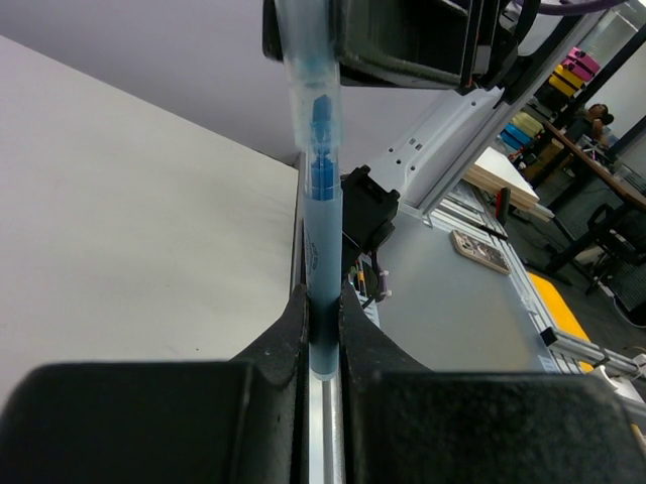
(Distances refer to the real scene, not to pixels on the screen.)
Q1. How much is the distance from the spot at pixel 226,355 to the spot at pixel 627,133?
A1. 509.2 cm.

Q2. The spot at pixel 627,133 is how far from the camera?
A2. 411.1 cm.

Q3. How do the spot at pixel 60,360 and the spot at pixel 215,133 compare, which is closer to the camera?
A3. The spot at pixel 60,360.

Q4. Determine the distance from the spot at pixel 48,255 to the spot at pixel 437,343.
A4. 48.8 cm.

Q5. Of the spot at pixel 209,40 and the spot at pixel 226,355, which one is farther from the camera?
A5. The spot at pixel 209,40.

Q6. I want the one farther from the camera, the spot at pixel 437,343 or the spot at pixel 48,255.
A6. The spot at pixel 437,343.

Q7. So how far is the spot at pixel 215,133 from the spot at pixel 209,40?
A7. 14.8 cm.

